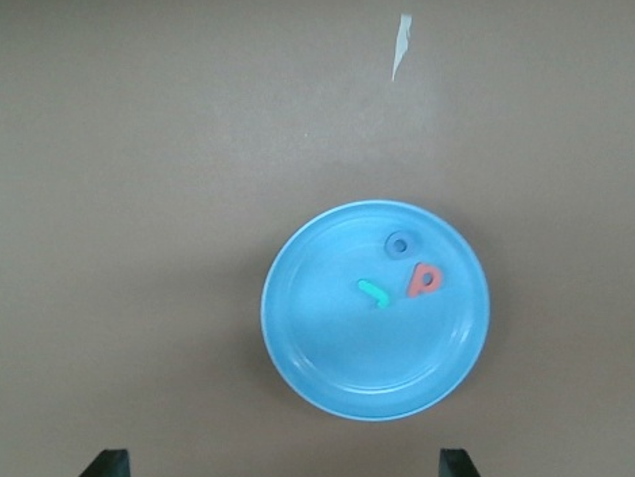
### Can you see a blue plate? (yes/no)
yes

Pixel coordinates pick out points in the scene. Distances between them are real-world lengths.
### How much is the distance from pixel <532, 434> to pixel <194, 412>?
12.7 inches

